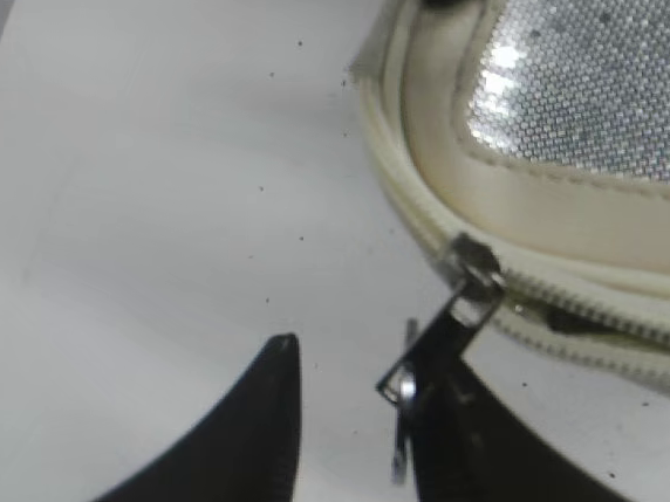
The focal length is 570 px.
The real-world distance between point (556, 421) and point (228, 463) is approximately 7.0 inches.
Point (636, 307) appears at a camera distance of 3.3 inches.
Checking point (629, 53) against point (385, 336), the one with less depth is point (629, 53).
Depth-wise, point (556, 421) exceeds point (228, 463) by 5.7 inches.
